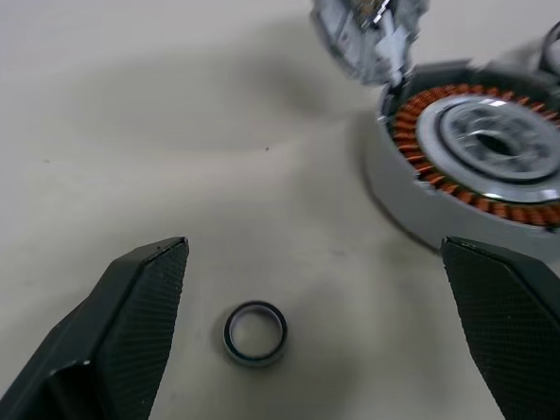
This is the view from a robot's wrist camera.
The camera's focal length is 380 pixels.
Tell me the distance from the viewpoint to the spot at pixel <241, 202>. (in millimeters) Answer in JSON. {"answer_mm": 142}
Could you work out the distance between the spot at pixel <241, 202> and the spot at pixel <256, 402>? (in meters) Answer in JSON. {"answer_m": 0.070}
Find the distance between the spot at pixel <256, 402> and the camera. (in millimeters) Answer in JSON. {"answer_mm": 100}
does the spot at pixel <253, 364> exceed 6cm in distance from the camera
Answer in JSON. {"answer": true}
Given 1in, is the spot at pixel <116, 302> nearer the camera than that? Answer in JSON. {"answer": false}
